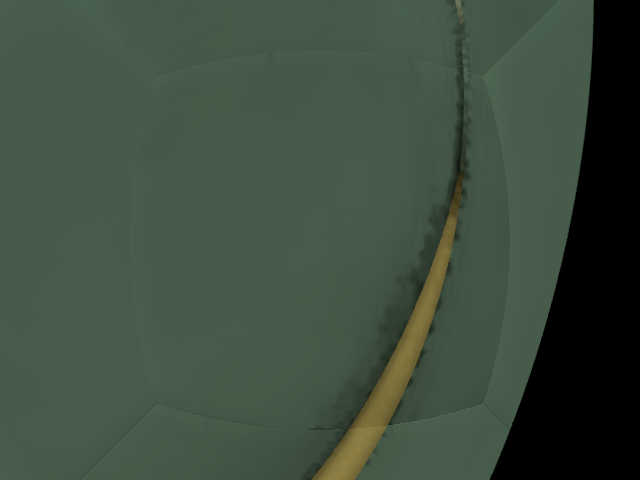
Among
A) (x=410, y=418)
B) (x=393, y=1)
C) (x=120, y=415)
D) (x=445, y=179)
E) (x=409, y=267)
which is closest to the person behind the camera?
(x=120, y=415)

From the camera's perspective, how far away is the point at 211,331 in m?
0.085

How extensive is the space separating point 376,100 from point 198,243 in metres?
0.167

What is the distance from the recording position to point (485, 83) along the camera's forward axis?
7.7 cm

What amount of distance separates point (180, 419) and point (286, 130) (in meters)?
0.137

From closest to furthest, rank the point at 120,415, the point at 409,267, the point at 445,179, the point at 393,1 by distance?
1. the point at 120,415
2. the point at 393,1
3. the point at 409,267
4. the point at 445,179

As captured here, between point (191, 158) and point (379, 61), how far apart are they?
176 mm

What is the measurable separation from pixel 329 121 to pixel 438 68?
53.4 centimetres

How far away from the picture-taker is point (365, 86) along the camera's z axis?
14.5 centimetres

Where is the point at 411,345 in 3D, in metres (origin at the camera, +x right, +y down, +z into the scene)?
(0.294, 0.339, 0.687)

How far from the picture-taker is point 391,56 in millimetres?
175

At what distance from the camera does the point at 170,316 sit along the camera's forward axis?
0.068 metres

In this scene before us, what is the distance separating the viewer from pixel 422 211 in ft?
1.489

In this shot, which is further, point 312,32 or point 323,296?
point 323,296

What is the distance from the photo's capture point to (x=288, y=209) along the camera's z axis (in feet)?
0.362

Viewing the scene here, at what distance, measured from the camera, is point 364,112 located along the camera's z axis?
0.152 m

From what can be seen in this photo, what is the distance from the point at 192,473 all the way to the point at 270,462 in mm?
111

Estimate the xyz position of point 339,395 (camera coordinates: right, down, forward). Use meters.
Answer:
(0.026, 0.206, 0.273)

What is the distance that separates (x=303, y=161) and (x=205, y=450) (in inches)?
6.54

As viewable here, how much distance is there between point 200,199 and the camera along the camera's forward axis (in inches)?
2.79

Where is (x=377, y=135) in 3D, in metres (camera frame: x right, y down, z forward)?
(0.047, -0.085, 0.180)

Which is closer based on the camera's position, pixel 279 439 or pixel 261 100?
pixel 261 100

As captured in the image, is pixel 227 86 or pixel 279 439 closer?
pixel 227 86
